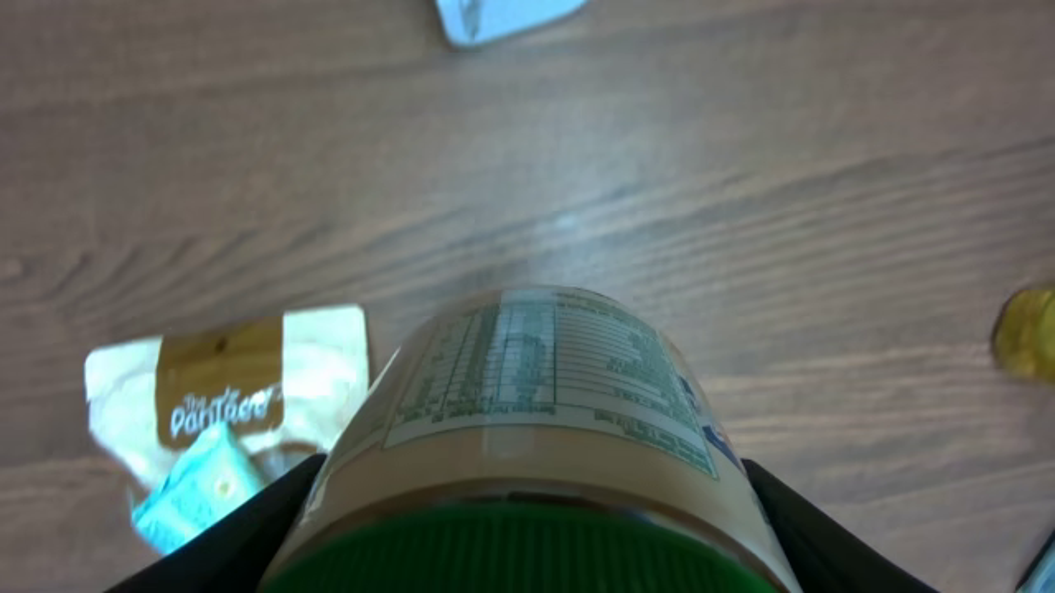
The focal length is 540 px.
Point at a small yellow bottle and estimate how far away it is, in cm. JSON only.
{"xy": [1024, 336], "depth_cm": 31.0}
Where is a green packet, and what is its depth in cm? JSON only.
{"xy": [215, 480], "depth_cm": 25.9}
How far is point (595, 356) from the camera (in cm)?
8.0
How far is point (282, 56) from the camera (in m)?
0.318
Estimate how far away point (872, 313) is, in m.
0.327
